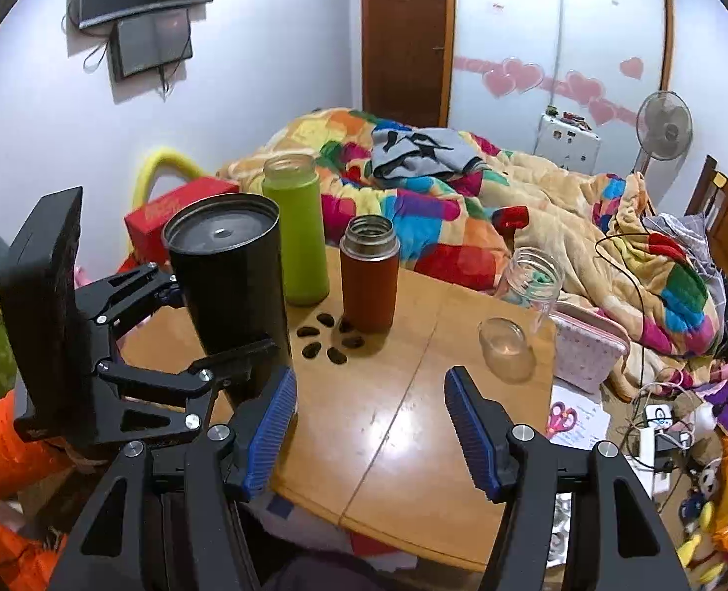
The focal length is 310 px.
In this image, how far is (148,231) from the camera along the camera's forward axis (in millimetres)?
508

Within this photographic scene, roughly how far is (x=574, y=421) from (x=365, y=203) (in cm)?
61.2

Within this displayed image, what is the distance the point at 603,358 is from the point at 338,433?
1.537ft

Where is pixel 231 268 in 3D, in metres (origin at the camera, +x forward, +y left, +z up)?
(0.134, 0.062, 0.012)

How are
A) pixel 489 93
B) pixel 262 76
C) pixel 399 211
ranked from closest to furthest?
pixel 399 211 < pixel 262 76 < pixel 489 93

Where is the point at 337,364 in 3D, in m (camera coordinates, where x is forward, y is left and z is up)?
(0.326, 0.028, -0.074)

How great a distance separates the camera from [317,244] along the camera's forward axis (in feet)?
1.118

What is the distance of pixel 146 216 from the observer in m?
0.555

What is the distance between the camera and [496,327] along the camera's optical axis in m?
0.364

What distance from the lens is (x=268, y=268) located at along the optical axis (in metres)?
0.152

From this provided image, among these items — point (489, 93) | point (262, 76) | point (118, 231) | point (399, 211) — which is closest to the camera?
point (399, 211)

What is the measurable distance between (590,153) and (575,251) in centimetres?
123.8

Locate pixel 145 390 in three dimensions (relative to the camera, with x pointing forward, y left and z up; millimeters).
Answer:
(116, 107, -46)

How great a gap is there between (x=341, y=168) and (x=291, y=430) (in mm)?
876

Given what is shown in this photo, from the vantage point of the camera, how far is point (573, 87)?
127.4 centimetres

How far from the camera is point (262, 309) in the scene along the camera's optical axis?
160 millimetres

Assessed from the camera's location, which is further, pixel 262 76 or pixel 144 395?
pixel 262 76

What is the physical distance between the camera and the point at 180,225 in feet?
0.477

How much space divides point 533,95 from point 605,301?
175.2 centimetres

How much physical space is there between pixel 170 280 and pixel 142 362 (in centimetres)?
22.6

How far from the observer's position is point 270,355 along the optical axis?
17.3 cm

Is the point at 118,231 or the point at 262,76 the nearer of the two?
the point at 118,231

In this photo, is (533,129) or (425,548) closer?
(425,548)
